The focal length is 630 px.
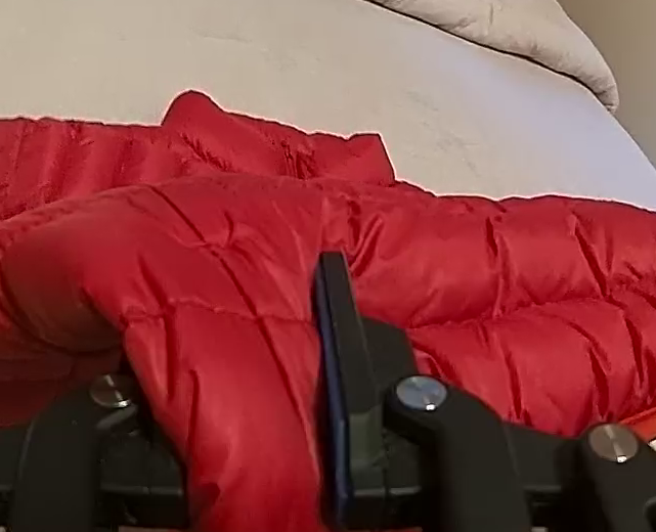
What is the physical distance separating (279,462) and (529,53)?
3.355 ft

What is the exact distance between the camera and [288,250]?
0.113 metres

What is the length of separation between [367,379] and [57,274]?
5.1 cm

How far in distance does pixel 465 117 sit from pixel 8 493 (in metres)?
0.723

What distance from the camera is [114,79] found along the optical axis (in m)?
0.486

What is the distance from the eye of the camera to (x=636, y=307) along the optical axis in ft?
0.490

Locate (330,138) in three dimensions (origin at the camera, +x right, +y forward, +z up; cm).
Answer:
(0.2, 50.4, 10.3)

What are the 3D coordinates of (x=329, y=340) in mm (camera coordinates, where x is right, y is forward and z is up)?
(0, 98, -12)

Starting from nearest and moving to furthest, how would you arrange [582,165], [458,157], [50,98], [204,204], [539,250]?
[204,204] < [539,250] < [50,98] < [458,157] < [582,165]

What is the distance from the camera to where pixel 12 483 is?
7.1cm

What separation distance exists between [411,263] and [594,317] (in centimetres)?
4.9

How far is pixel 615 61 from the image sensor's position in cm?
143.2

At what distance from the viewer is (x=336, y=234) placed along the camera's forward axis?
0.412 ft

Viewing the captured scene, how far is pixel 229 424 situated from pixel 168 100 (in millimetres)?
461

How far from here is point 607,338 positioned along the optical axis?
0.448 ft

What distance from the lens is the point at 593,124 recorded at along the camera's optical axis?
913mm

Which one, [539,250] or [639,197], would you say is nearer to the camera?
[539,250]

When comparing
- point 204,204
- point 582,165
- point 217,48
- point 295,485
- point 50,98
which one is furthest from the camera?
point 582,165

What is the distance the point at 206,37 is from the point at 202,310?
56.1 centimetres

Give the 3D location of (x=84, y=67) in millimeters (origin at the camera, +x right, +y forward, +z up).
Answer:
(-204, 478, 161)

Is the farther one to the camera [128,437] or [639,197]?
[639,197]

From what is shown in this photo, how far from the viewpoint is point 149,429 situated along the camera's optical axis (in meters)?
0.085

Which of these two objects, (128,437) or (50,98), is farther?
(50,98)
